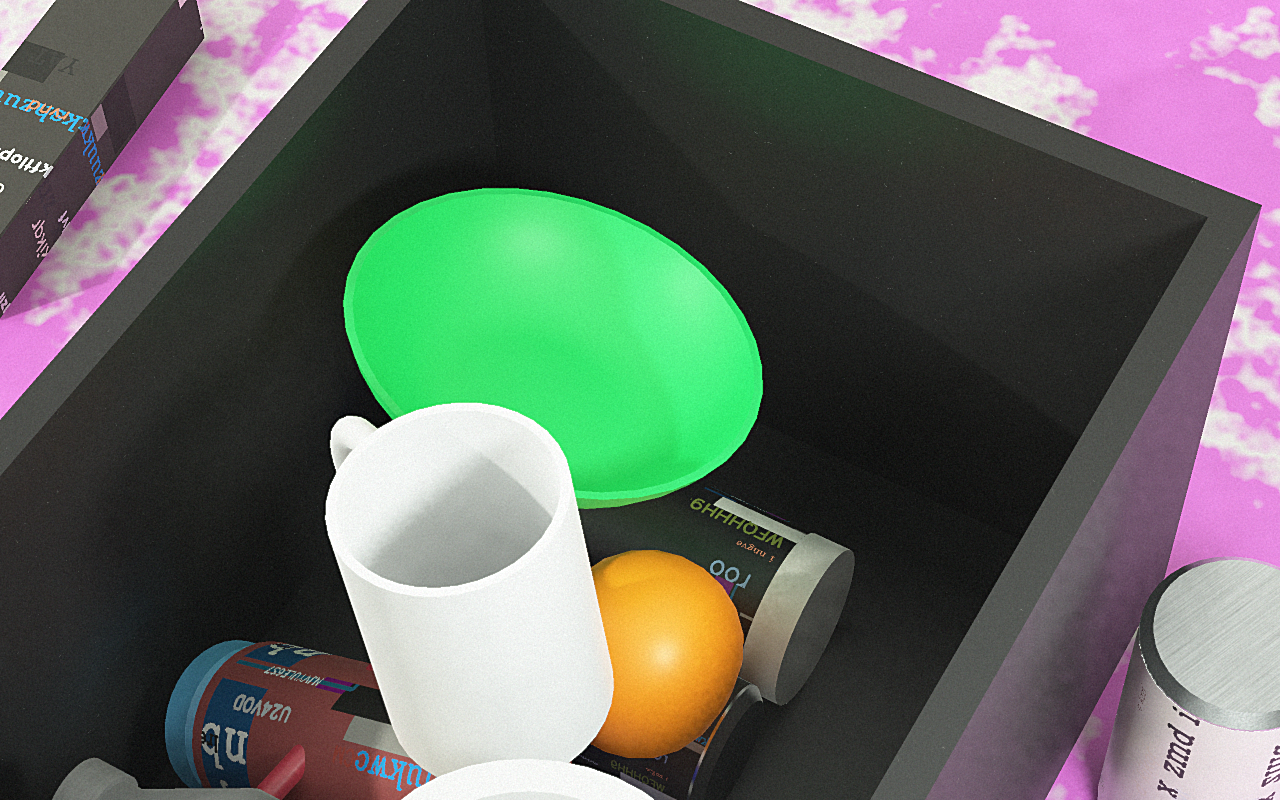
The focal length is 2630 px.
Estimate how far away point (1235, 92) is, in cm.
115.9
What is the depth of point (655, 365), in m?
0.914
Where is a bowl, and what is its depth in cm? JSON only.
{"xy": [558, 334], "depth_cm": 91.9}
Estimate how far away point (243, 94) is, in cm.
117.1
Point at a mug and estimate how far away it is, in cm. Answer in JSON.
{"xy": [488, 635], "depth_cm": 74.7}
